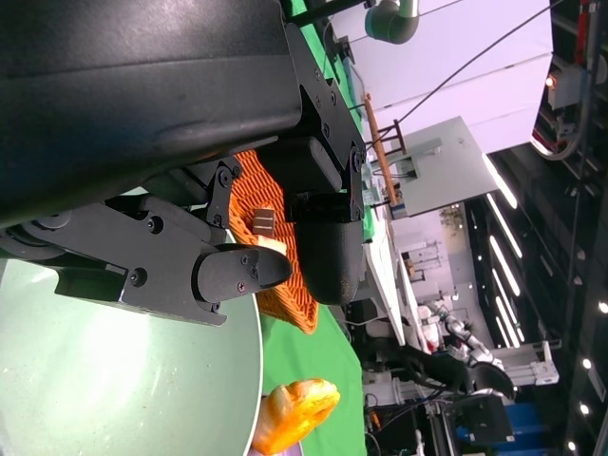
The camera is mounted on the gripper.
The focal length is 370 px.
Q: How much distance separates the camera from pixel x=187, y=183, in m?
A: around 0.121 meters
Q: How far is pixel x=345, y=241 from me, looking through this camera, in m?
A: around 0.149 meters
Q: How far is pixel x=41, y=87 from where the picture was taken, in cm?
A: around 5.0 centimeters
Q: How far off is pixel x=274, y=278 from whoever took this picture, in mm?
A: around 149 millimeters
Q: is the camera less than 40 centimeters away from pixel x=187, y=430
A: yes
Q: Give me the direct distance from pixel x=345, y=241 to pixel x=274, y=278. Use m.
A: around 0.032 meters
